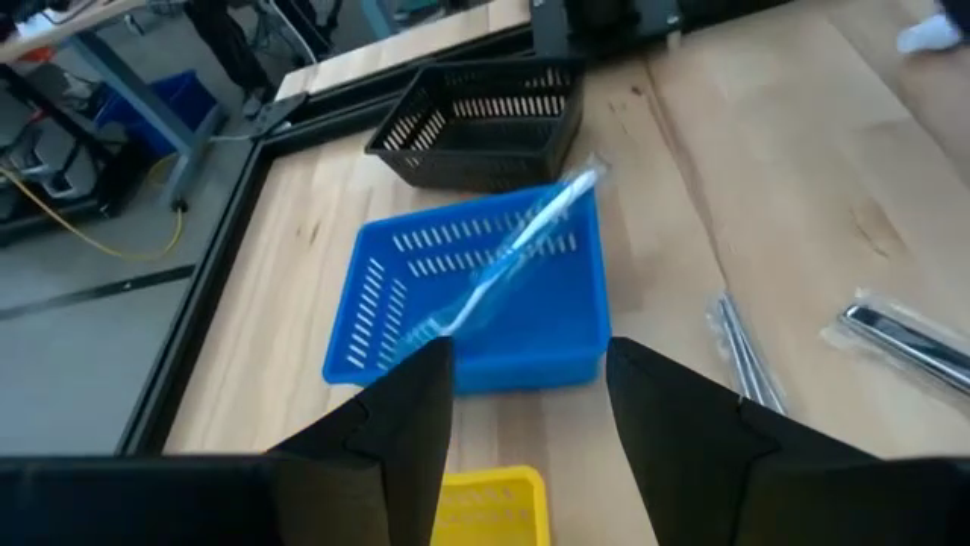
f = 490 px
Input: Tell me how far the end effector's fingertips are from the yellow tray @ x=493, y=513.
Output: 150 mm
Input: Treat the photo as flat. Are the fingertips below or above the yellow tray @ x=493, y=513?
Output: above
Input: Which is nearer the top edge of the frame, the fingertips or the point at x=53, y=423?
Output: the fingertips
